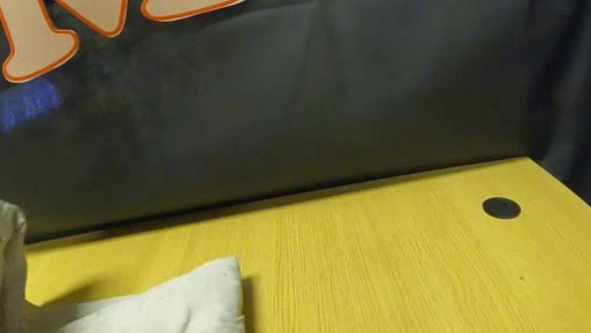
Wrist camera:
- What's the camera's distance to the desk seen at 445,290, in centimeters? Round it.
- It's roughly 35 cm from the lens.
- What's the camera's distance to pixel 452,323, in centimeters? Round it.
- It's roughly 31 cm from the lens.
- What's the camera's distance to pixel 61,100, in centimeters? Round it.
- It's roughly 44 cm from the lens.
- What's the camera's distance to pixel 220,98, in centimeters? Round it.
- It's roughly 49 cm from the lens.
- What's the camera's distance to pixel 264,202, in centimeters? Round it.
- It's roughly 61 cm from the lens.
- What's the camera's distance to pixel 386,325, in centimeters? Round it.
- It's roughly 32 cm from the lens.
